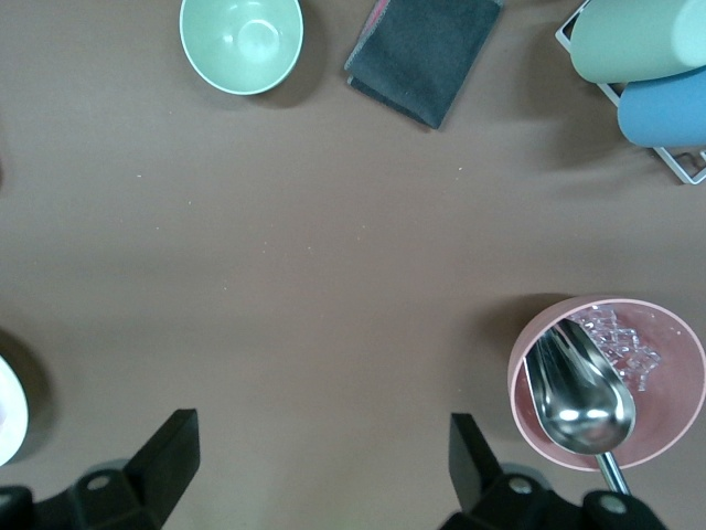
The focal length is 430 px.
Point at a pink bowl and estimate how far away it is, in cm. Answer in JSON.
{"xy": [674, 436], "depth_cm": 45.3}
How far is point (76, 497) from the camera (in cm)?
10.0
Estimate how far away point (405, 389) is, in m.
0.548
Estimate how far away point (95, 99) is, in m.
0.478
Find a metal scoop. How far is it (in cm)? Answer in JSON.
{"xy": [580, 393], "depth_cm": 45.6}
